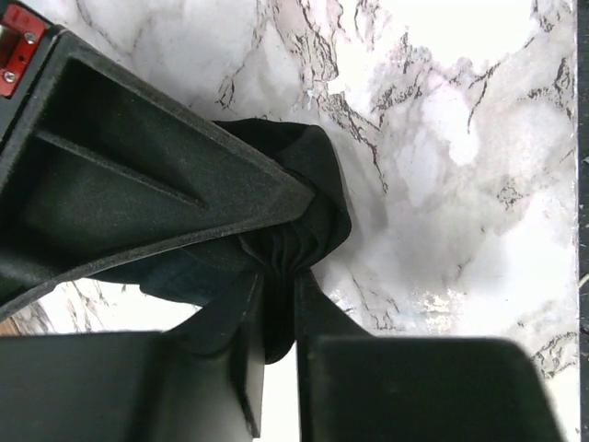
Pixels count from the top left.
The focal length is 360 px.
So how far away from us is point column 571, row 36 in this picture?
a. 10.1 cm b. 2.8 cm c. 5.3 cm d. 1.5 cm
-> a.
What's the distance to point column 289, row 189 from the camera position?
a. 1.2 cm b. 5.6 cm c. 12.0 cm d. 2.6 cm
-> c.
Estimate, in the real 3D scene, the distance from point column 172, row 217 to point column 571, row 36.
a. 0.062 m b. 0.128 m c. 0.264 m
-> b.
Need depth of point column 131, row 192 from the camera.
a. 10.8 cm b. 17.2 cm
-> a.
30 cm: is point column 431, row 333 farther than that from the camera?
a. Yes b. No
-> b.
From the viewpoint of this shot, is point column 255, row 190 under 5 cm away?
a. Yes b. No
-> b.
